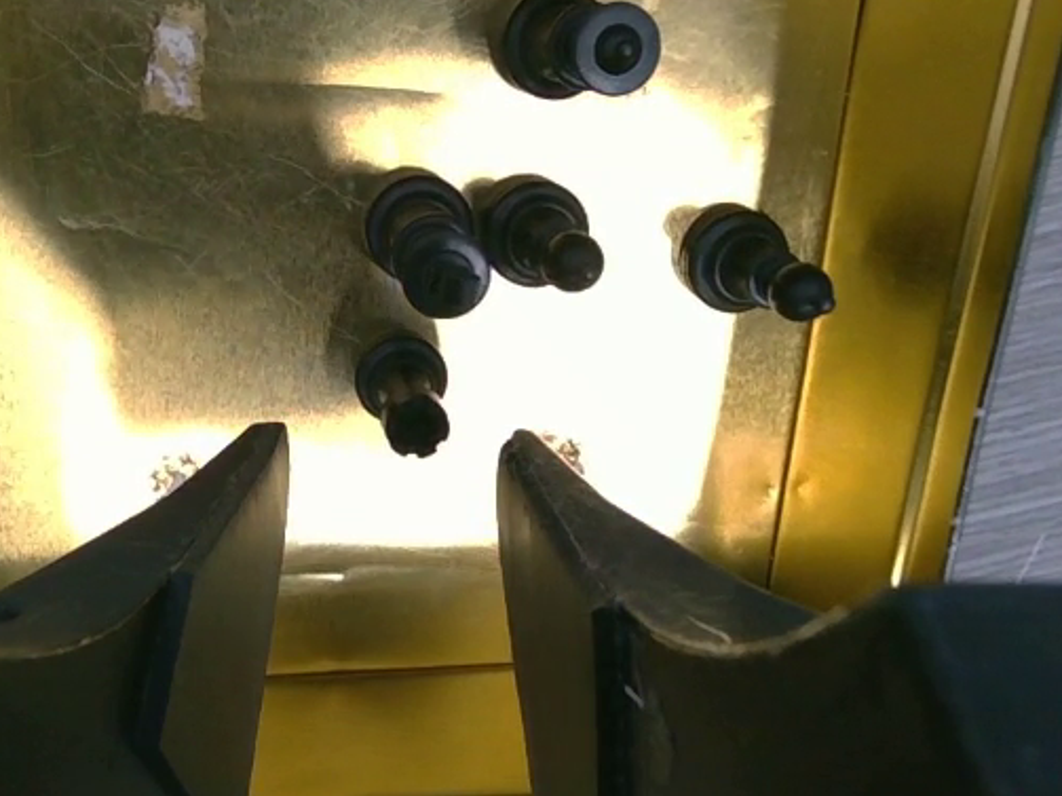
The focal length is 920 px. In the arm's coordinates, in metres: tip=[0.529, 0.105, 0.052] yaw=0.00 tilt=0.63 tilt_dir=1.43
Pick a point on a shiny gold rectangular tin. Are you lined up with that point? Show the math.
Shiny gold rectangular tin: at (70, 286)
Where the gripper would land if lowered straight down: (379, 416)
Gap right in the picture ≈ -0.055 m
Gap up in the picture ≈ 0.022 m
Picture right, in the arm's axes = (cos(yaw), sin(yaw)) = (cos(0.00), sin(0.00)) = (1.000, 0.000)
Picture up, in the arm's axes = (-sin(yaw), cos(yaw)) = (0.000, 1.000)
Move = gap right × picture right + gap up × picture up = -0.055 × (1.000, 0.000) + 0.022 × (0.000, 1.000) = (-0.055, 0.022) m
Goal = tip + move = (0.529, 0.105) + (-0.055, 0.022) = (0.474, 0.127) m
Length of the move = √((-0.055)² + 0.022²) = 0.059 m
Lined up (within 0.02 m)? 0.059 ≥ 0.02, so no
